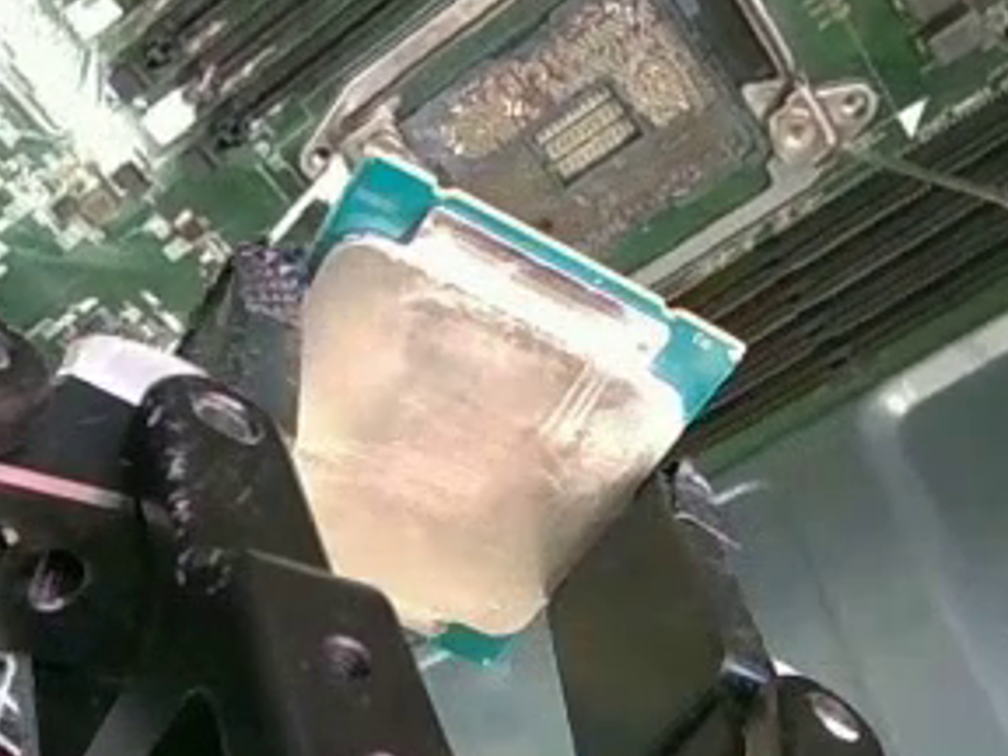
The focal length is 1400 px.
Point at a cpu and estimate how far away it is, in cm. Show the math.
Position in the image: (456, 439)
Opposite edges: (299, 333), (619, 507)
Apparent size = √((619 − 299)² + (507 − 333)²) = 364 px
True size ≈ 4.0 cm
Distance from the camera = focal length × true size ÷ apparent size = 1400 × 4.0 ÷ 364 = 15.4 cm
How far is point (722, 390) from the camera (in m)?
0.320
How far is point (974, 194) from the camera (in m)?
0.289
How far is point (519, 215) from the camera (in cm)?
29.4
